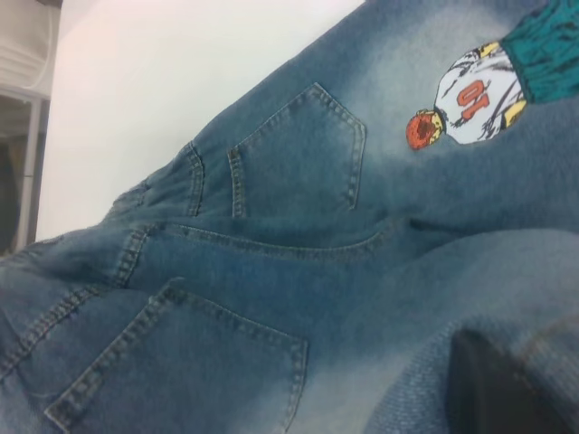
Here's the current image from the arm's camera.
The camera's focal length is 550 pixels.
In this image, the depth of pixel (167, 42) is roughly 61.0cm.
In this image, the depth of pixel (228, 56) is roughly 53.7cm.
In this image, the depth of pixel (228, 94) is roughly 53.2cm.
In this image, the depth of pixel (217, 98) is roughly 54.3cm.
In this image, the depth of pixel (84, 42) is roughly 74.8cm.
